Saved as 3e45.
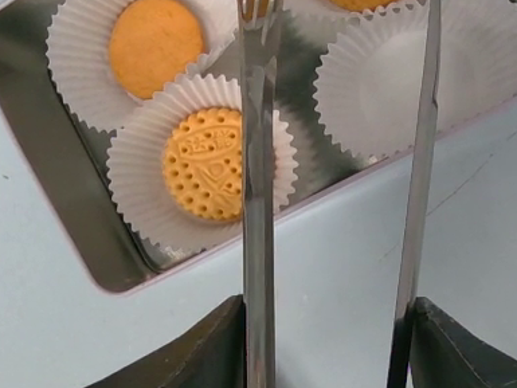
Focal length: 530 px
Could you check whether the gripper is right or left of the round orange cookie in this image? Right
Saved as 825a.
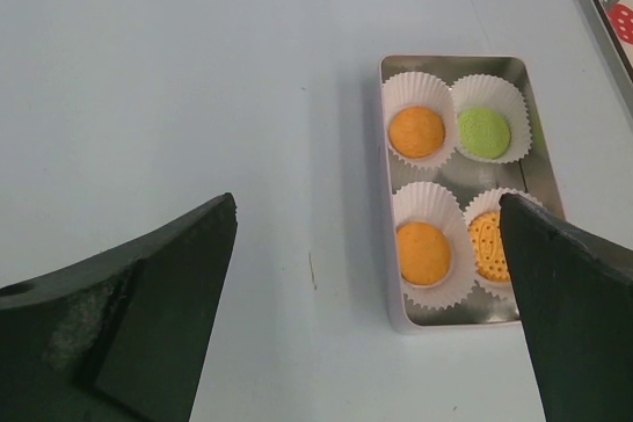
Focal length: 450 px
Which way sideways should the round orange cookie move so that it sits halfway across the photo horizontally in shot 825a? Left
